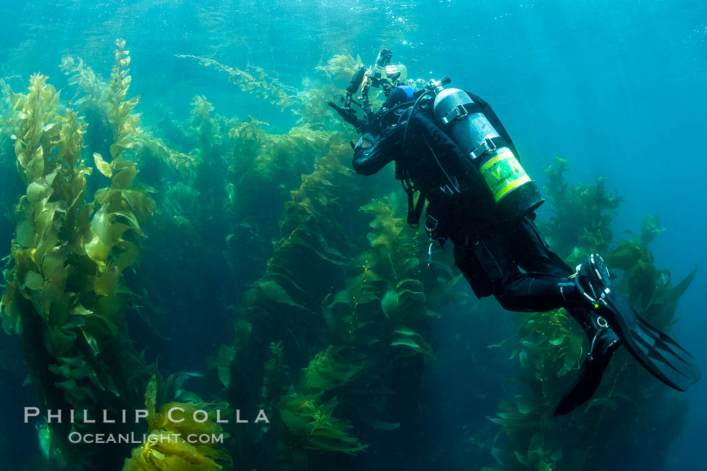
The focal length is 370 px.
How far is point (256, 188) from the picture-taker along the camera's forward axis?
5.80m

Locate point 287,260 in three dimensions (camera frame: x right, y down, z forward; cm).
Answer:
(-85, 32, 480)

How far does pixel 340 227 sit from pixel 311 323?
4.50ft

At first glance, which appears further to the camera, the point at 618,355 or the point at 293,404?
the point at 618,355

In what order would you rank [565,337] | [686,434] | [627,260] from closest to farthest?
[565,337] → [627,260] → [686,434]

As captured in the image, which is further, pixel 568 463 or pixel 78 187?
pixel 568 463

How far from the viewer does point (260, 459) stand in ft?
13.3

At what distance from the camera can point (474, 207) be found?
2.86 metres

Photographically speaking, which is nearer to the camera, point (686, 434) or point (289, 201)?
point (289, 201)

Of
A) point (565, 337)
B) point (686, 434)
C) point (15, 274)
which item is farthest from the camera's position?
point (686, 434)

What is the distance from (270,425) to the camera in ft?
13.9

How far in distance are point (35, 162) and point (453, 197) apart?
3828 millimetres

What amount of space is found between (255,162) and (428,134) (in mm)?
3599

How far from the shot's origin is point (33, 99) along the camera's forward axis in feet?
12.4

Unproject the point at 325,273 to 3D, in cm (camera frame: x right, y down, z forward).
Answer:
(-38, 52, 519)

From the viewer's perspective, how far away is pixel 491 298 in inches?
286

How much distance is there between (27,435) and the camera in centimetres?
511

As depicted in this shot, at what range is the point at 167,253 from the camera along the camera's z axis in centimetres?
532

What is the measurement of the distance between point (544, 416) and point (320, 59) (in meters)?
23.7

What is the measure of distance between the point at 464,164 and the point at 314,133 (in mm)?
4013

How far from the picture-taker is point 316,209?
5.04m

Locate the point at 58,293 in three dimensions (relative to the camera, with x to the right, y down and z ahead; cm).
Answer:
(-240, 47, 304)

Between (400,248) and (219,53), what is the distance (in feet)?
74.8
